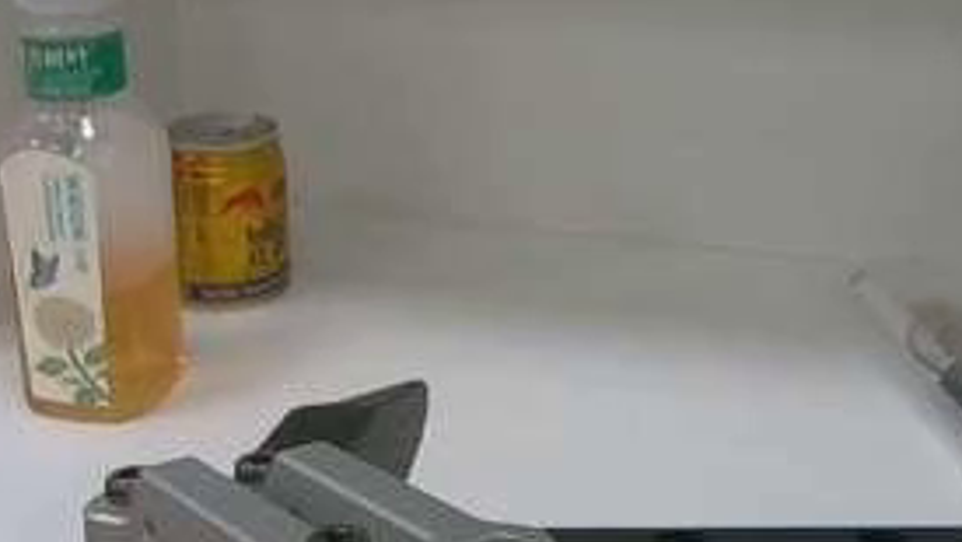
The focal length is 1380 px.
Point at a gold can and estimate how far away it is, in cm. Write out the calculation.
Pixel: (229, 162)
Endpoints: (226, 116), (238, 297)
Span in the image = sqrt((238 - 226)^2 + (297 - 116)^2) = 181 px
Physical span: about 9.5 cm
Distance from the camera = focal length * physical span / span in the image = 1380 * 9.5 / 181 = 72.4 cm
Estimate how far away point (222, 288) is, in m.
0.716
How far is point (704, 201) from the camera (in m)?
0.812
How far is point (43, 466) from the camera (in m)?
0.579
